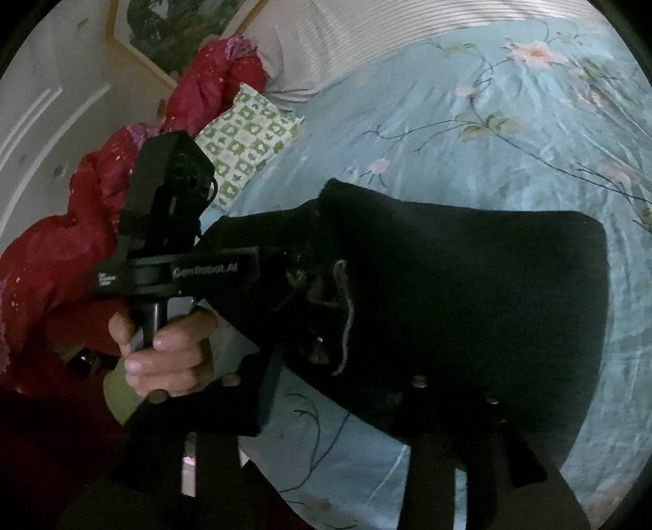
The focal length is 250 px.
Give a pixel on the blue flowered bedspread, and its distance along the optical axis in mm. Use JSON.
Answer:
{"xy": [509, 135], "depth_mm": 158}

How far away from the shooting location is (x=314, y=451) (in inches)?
5.00

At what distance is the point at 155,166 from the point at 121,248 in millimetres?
56

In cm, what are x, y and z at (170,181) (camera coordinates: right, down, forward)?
(-9.8, -5.6, 13.2)

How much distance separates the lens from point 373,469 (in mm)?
103

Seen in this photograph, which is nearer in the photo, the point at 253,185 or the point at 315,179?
the point at 315,179

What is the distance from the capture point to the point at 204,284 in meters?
0.11

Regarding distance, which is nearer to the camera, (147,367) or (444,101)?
(147,367)

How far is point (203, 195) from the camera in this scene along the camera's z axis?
188mm

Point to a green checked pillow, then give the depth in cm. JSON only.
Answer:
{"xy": [249, 139], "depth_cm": 57.6}

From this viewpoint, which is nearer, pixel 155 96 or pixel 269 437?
pixel 269 437

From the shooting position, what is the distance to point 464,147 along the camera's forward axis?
0.625ft

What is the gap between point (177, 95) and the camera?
515 mm

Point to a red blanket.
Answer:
(61, 253)

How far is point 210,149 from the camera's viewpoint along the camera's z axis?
0.55 m

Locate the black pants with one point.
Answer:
(469, 294)

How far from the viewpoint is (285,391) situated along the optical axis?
17.1 cm

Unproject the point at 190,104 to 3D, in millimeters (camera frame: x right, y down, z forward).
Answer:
(-365, -451, 506)

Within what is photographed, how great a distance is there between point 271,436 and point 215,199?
572mm

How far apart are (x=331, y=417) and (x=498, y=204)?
18.3 centimetres

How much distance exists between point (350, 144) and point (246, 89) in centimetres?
46.8
